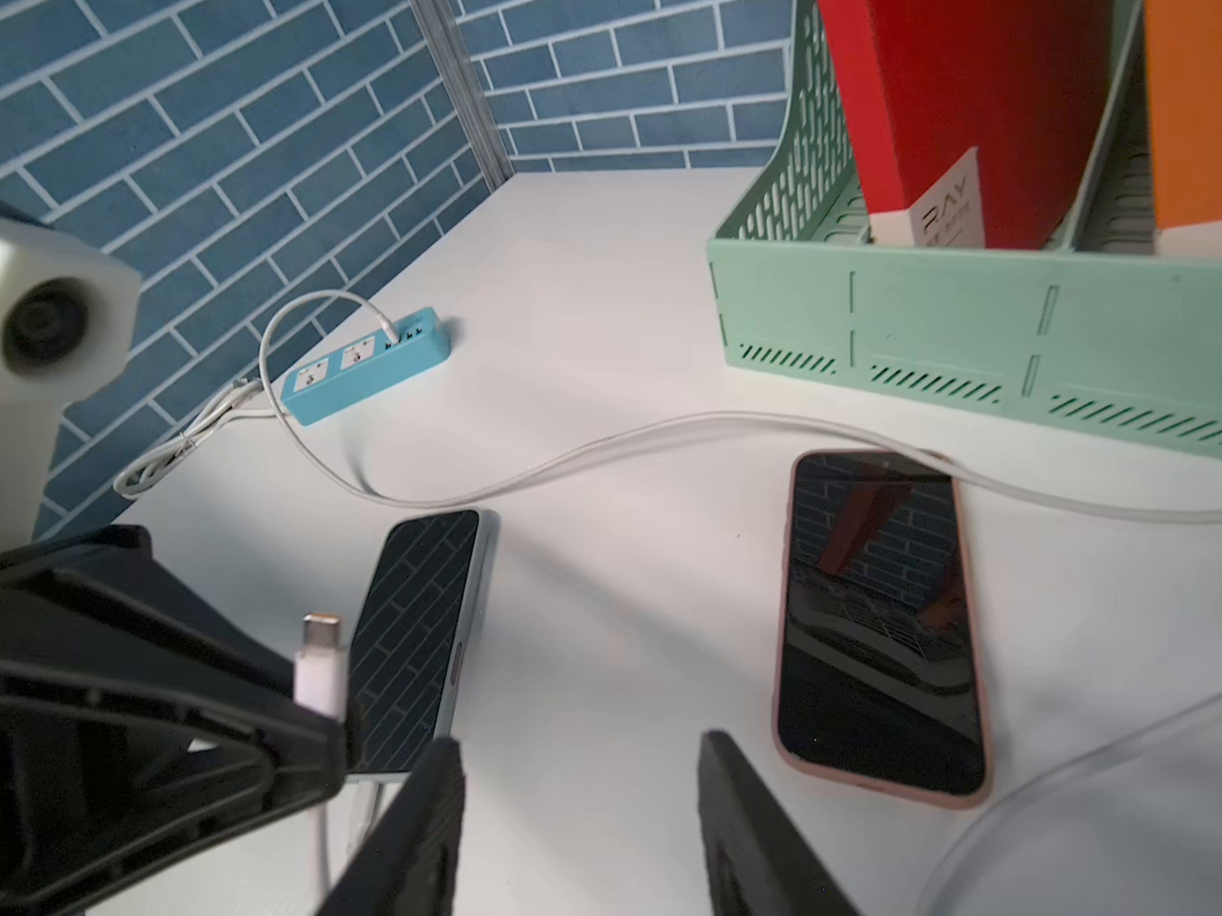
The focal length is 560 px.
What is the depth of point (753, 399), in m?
0.36
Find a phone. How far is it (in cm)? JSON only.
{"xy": [881, 717], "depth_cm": 21.9}
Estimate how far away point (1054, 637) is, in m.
0.22
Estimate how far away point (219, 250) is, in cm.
60.7
